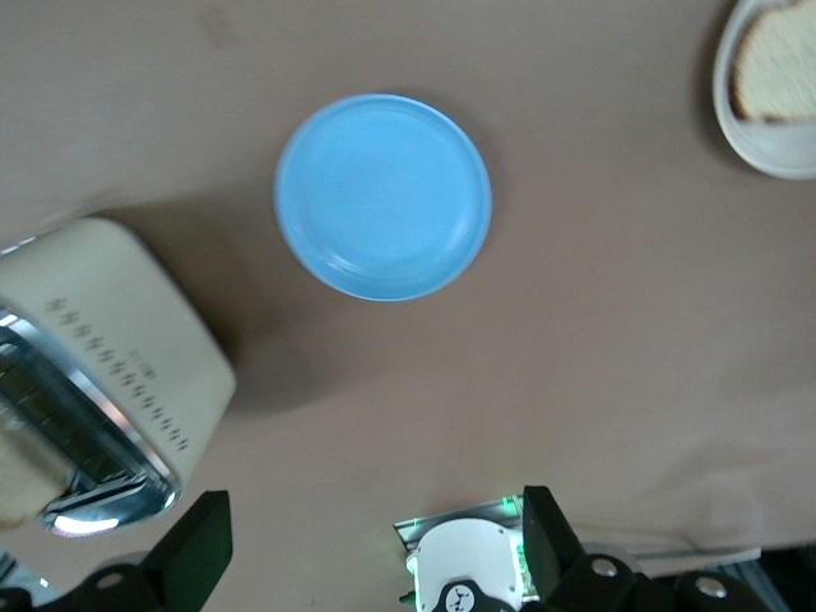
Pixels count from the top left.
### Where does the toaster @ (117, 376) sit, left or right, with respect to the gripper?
left

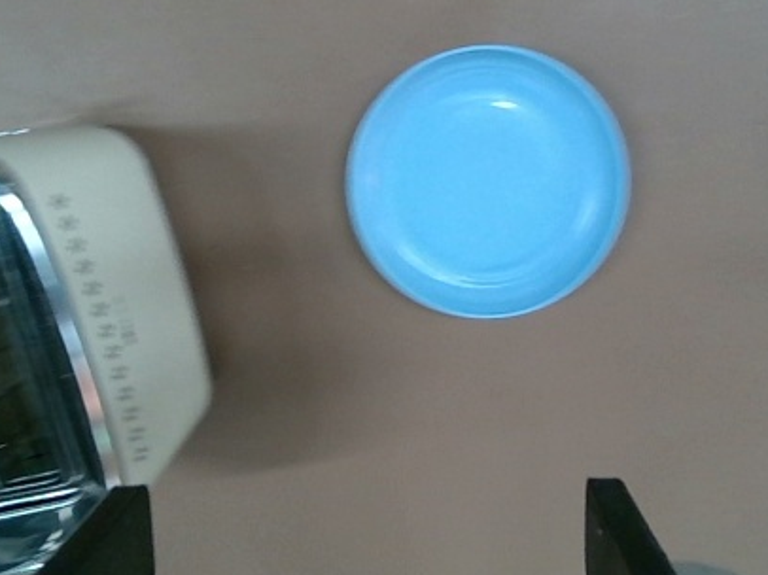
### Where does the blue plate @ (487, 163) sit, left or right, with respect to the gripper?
right

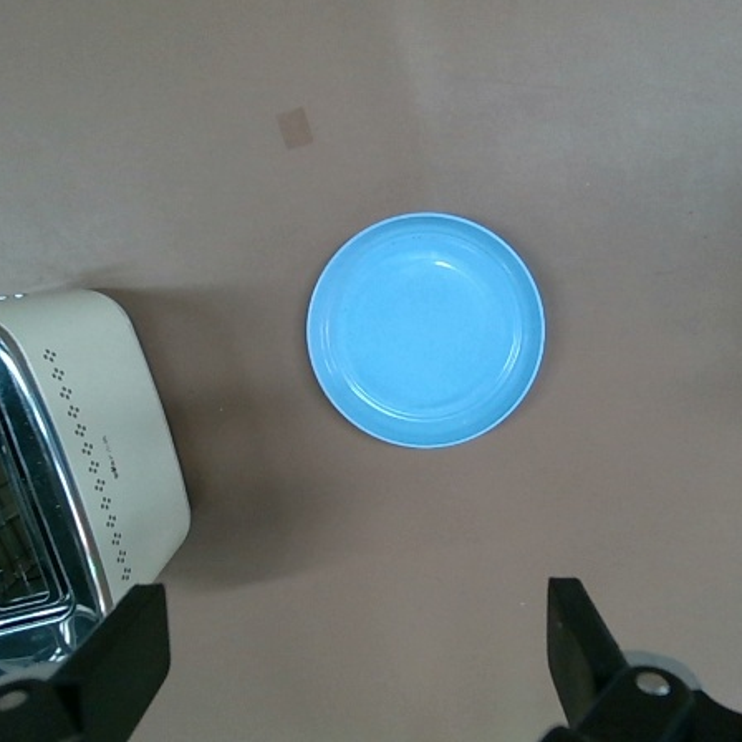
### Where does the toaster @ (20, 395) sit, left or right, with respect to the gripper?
left

